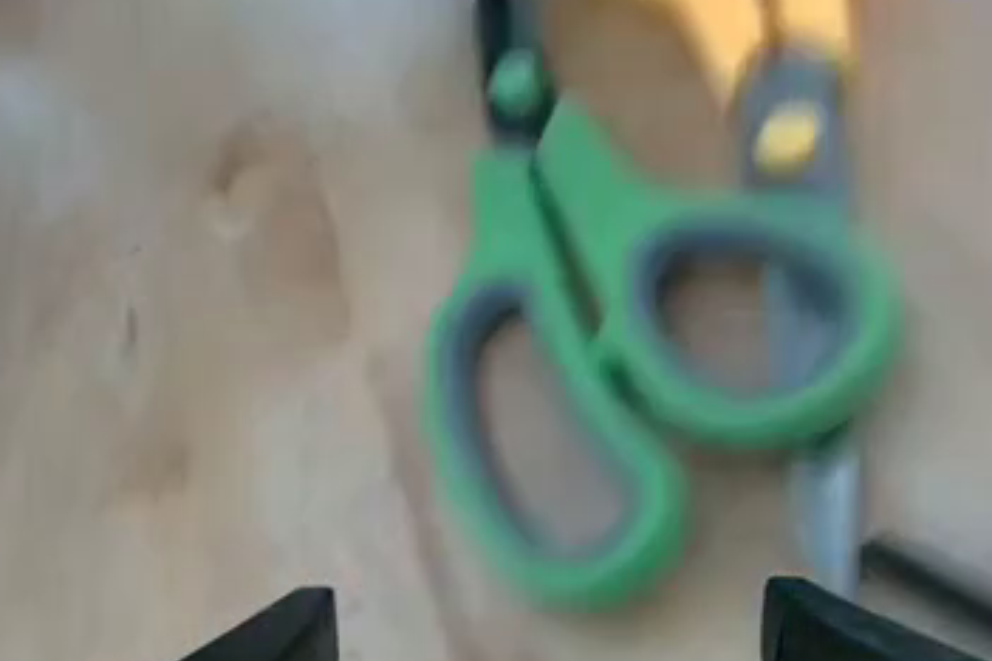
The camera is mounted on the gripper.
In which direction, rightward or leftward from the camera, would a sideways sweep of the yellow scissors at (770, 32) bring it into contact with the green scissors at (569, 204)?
Leftward

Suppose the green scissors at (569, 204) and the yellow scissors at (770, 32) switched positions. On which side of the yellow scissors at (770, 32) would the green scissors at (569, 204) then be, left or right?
Right

